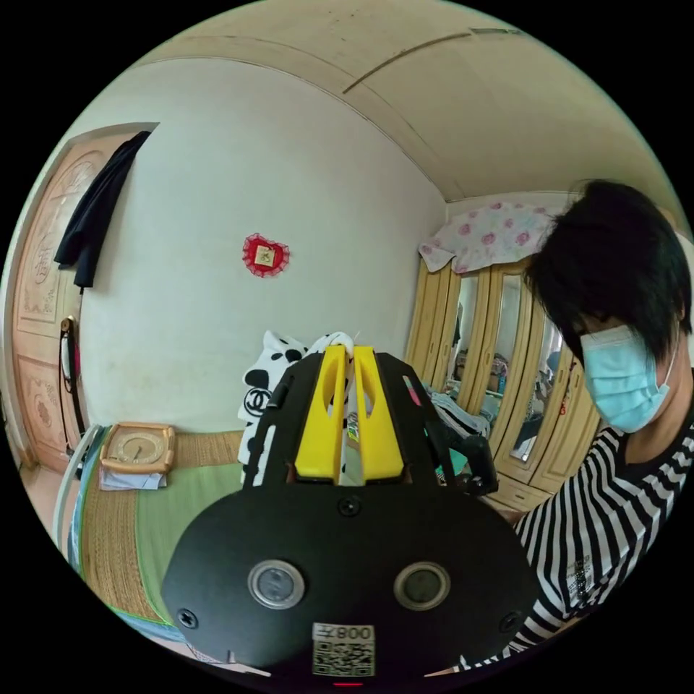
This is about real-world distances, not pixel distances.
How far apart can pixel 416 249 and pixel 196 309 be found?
2.611 m

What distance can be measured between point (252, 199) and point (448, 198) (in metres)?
3.072

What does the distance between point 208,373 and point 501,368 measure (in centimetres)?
280.5

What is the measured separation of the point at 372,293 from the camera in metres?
2.186

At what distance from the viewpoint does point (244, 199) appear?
1.190 m

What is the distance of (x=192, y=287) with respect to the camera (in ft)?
3.743

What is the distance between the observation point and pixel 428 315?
250.8 centimetres

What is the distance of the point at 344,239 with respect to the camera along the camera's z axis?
1823 millimetres

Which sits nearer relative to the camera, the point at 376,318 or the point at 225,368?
the point at 225,368

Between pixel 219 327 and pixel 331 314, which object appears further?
pixel 331 314

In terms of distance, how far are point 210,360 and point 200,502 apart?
39.33 inches

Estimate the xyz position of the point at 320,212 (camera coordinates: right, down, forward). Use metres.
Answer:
(-0.294, -1.300, 1.609)

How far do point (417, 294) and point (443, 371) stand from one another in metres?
1.092

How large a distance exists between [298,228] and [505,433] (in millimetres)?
2896

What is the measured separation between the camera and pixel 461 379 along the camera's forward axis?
2.211 m

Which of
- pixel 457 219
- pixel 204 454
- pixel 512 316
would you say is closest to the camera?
pixel 204 454

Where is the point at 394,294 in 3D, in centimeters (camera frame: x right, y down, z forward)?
(51.9, -71.5, 239.7)

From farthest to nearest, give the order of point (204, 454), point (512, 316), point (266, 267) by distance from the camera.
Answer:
1. point (512, 316)
2. point (266, 267)
3. point (204, 454)

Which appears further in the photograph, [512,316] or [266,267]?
[512,316]

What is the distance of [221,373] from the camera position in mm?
1394

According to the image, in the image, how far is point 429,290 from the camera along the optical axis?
2496 mm

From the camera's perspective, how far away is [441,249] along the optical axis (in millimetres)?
2255

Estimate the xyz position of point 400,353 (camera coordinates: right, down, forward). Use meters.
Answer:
(0.658, 0.004, 2.682)
